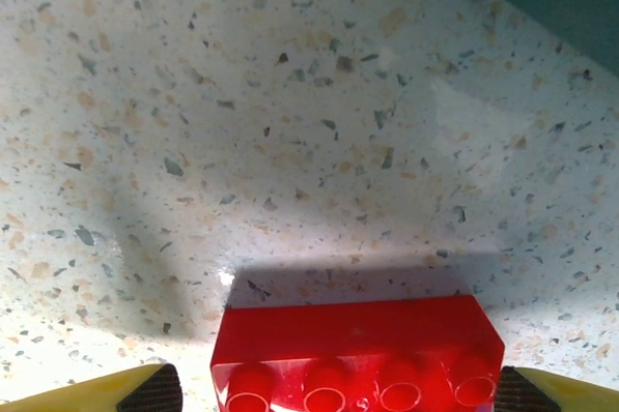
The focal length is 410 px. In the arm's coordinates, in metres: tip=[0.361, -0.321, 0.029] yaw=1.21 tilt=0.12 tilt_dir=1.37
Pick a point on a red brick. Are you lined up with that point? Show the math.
Red brick: pixel (353, 344)
Spot straight below the gripper: (337, 386)
Gap right in the image ≈ 0.003 m
Gap up in the image ≈ 0.012 m
Image right, in the arm's axes = (cos(yaw), sin(yaw)) = (cos(1.21), sin(1.21)) = (0.353, 0.936)
Image up, in the arm's axes = (-sin(yaw), cos(yaw)) = (-0.936, 0.353)
Move = gap right × image right + gap up × image up = 0.003 × (0.353, 0.936) + 0.012 × (-0.936, 0.353) = (-0.010, 0.007) m
Target = tip + move = (0.361, -0.321) + (-0.010, 0.007) = (0.351, -0.314) m
Length of the move = √((-0.010)² + 0.007²) = 0.012 m
Lined up (within 0.02 m)? 0.012 < 0.02, so yes
